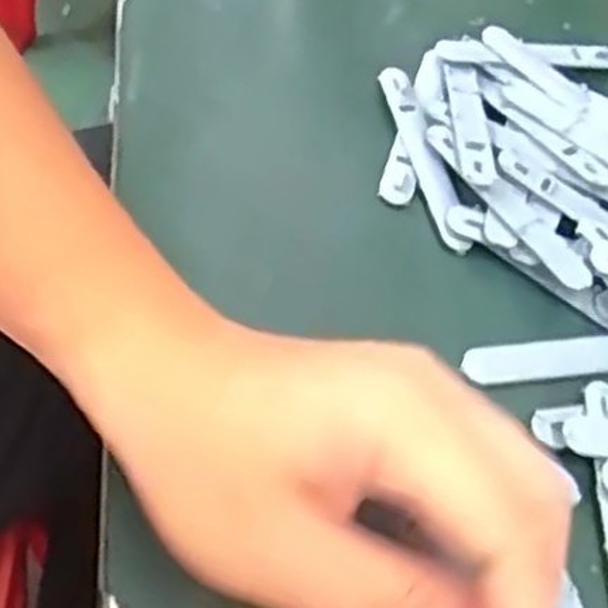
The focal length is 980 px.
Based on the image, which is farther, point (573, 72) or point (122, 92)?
point (573, 72)

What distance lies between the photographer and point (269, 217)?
431mm

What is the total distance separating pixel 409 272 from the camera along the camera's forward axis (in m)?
0.43

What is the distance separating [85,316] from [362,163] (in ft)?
0.61

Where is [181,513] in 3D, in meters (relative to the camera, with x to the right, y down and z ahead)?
(-0.034, 0.058, 0.278)

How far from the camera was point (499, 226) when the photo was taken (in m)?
0.42

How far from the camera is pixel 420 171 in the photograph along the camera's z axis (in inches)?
17.29

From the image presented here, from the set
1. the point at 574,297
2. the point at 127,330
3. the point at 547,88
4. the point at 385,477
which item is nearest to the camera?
the point at 385,477

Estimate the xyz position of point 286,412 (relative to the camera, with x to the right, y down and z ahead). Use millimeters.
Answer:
(-5, 29, 271)

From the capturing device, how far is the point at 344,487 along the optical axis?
269mm

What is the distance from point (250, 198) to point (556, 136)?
0.458 feet

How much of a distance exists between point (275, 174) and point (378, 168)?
4.7 centimetres

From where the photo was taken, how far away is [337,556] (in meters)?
0.27

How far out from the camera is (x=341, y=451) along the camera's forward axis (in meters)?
0.26

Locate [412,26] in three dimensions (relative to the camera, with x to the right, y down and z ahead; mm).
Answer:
(55, -140, 489)

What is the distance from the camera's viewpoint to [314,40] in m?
0.47

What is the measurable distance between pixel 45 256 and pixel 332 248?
0.515ft

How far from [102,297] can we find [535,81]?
0.26 meters

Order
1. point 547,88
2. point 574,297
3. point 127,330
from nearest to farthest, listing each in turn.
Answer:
point 127,330, point 574,297, point 547,88

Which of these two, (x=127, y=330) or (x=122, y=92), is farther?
(x=122, y=92)

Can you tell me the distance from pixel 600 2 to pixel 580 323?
19.7 centimetres

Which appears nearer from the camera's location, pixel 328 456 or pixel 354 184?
pixel 328 456

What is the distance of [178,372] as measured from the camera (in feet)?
0.94
